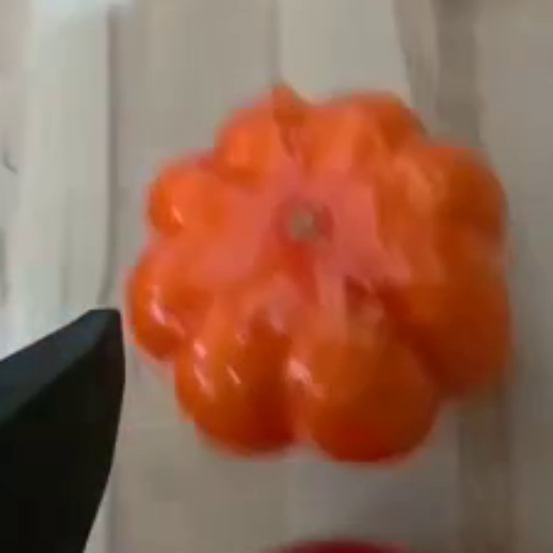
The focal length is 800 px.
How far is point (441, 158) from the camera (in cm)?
15.2
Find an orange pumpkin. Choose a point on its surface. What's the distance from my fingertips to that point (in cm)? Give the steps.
Where the fingertips would meet: pixel (373, 343), depth ≈ 11.0 cm
Orange pumpkin: pixel (318, 274), depth ≈ 14.3 cm
Ahead = object depth − fingertip depth = 14.3 − 11.0 = 3.3 cm
Right of the fingertips ≈ -0.7 cm
Down from the fingertips ≈ -0.7 cm
Distance = √(ahead² + right² + down²) = √(3.3² + (-0.7)² + (-0.7)²) = 3.4 cm
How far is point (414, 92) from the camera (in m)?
0.209
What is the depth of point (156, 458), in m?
0.214
